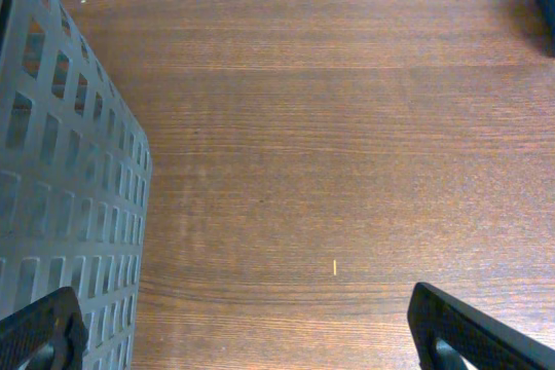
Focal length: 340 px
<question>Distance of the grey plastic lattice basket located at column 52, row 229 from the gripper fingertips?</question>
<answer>approximately 12.8 centimeters</answer>
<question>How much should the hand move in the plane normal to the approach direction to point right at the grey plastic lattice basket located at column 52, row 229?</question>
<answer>10.1 centimeters left and 2.5 centimeters down</answer>
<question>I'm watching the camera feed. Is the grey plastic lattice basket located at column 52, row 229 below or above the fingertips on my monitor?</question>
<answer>above</answer>
